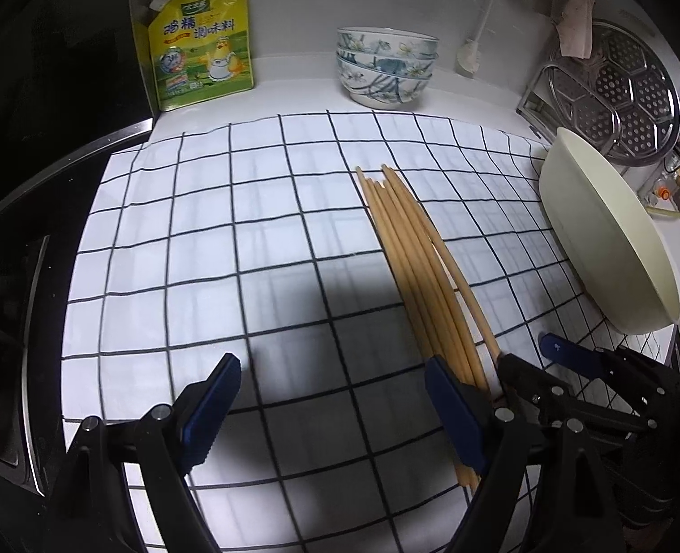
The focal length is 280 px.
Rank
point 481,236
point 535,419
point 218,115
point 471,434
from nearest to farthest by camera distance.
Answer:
1. point 471,434
2. point 535,419
3. point 481,236
4. point 218,115

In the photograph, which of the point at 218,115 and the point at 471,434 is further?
the point at 218,115

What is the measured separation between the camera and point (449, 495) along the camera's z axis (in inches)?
4.29

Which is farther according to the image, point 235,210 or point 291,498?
point 235,210

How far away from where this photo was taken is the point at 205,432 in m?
0.070

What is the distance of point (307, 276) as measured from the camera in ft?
0.539

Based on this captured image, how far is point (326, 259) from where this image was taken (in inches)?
6.78

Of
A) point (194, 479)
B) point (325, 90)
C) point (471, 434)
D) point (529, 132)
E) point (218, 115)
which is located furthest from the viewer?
point (529, 132)

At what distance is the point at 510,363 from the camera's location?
134 millimetres

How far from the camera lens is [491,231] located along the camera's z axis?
211 millimetres

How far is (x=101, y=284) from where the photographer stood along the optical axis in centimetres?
13.1

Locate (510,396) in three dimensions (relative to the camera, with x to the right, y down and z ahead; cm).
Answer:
(11.3, 7.8, 14.1)

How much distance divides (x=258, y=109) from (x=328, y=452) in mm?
328

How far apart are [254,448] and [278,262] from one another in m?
0.108

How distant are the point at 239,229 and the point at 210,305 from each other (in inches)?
2.22

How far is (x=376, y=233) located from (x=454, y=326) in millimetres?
81

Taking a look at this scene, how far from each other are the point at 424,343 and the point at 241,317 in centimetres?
10.7

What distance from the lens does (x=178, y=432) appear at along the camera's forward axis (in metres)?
0.061

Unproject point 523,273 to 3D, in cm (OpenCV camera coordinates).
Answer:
(15.5, -0.4, 19.4)

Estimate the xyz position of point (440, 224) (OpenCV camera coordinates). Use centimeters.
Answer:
(7.8, -4.1, 20.3)

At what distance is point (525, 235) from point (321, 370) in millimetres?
224

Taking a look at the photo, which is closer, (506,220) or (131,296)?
(131,296)

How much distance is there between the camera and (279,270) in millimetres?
163
